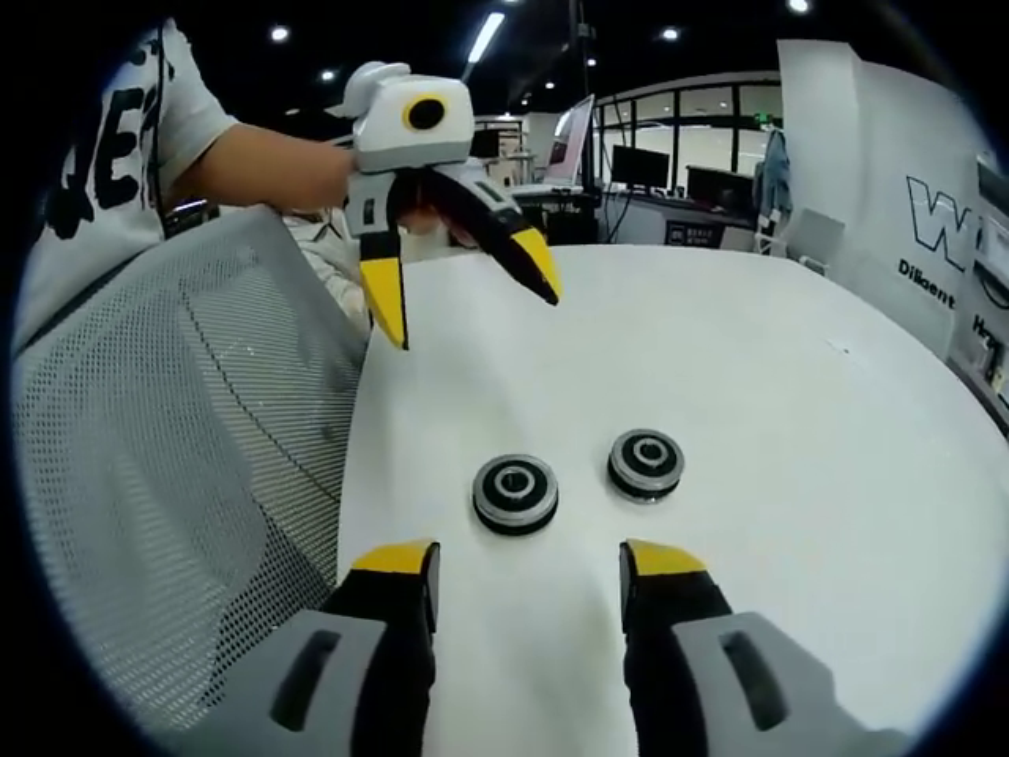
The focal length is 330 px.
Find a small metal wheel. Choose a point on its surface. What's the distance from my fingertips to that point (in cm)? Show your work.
Where the fingertips would meet: pixel (528, 539), depth ~ 12.5 cm
Small metal wheel: pixel (516, 484), depth ~ 15.6 cm
Ahead = object depth - fingertip depth = 15.6 - 12.5 = 3.1 cm
Right of the fingertips ~ -0.5 cm
Down from the fingertips ~ -1.4 cm
Distance = sqrt(ahead**2 + right**2 + down**2) = sqrt(3.1**2 + (-0.5)**2 + (-1.4)**2) = 3.4 cm
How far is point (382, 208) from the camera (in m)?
0.161
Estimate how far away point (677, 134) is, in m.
2.725
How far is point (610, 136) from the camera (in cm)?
353.8
